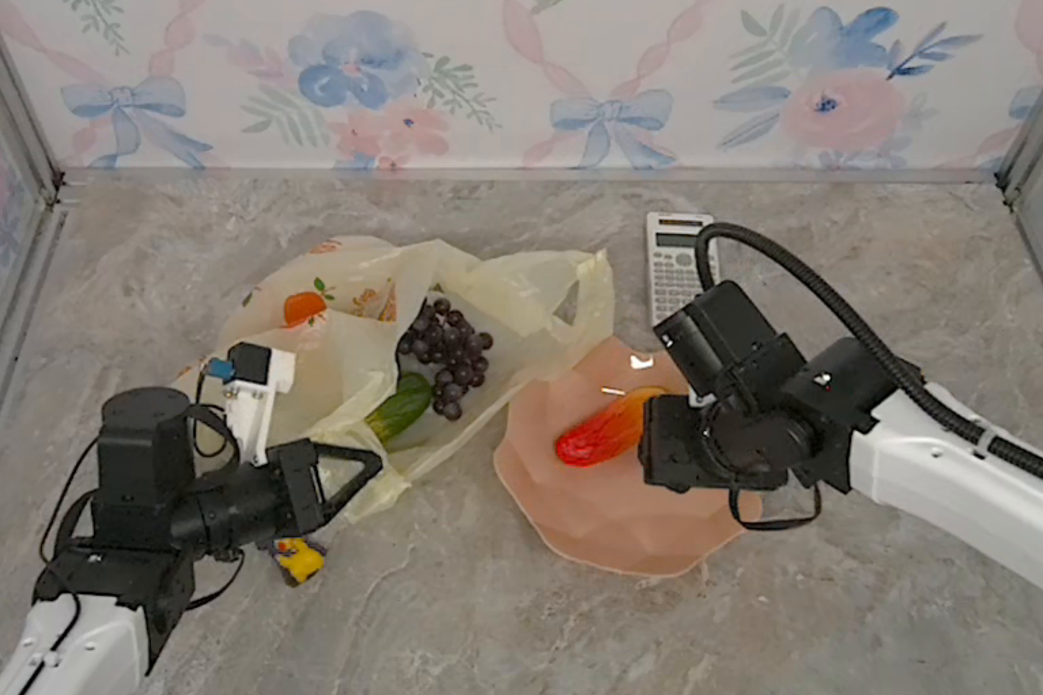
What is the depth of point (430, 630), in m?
0.891
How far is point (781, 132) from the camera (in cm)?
124.9
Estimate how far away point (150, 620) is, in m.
0.602
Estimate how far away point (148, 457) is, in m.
0.642
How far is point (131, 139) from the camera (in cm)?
124.8
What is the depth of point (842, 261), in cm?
117.2
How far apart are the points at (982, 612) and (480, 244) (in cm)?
62.7
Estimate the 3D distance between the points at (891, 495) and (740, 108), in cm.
73.9
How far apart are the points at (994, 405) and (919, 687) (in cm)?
32.5
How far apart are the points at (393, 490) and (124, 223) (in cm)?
59.4
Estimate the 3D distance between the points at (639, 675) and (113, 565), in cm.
46.6
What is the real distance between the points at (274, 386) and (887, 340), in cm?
68.4
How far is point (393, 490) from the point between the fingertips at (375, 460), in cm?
3.3
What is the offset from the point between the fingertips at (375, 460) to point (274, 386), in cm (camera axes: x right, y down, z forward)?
-7.2, -6.4, -4.8
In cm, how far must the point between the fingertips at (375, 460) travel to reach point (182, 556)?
19.6
